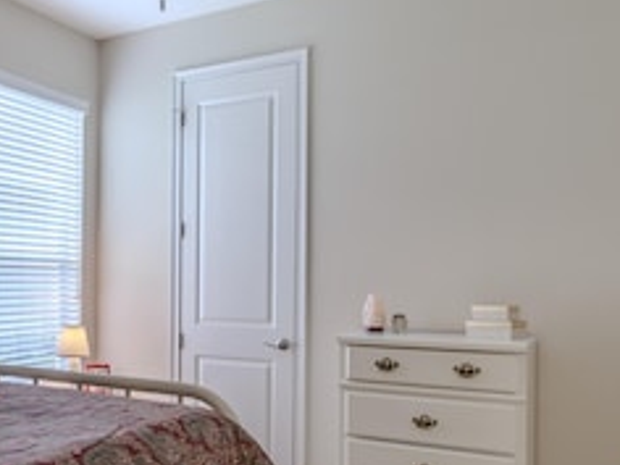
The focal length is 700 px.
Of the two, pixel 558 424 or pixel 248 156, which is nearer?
pixel 558 424

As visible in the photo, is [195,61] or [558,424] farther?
[195,61]

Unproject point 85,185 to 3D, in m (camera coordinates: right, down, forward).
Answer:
(-1.39, -0.29, 4.14)

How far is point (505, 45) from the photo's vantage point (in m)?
3.51

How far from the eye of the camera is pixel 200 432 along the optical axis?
195 cm

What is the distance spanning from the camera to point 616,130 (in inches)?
131

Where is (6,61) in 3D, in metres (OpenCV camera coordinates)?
(-1.61, -0.91, 3.53)

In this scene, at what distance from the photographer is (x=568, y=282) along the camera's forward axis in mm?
3349

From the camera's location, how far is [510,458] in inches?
116

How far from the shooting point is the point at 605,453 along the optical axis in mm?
3246

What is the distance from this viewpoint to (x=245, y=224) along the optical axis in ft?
12.7

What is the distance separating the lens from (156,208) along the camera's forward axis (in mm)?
4070

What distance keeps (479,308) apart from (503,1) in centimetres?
140

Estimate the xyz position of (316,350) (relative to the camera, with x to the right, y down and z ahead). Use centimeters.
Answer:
(0, 62, 373)

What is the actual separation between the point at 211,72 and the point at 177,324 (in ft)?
4.73

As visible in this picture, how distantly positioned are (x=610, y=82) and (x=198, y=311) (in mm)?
2187

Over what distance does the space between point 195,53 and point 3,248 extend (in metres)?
1.57

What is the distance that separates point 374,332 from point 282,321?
24.8 inches

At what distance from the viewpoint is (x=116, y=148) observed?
4196mm

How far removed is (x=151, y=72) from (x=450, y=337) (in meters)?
2.29

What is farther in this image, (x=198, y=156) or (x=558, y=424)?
(x=198, y=156)
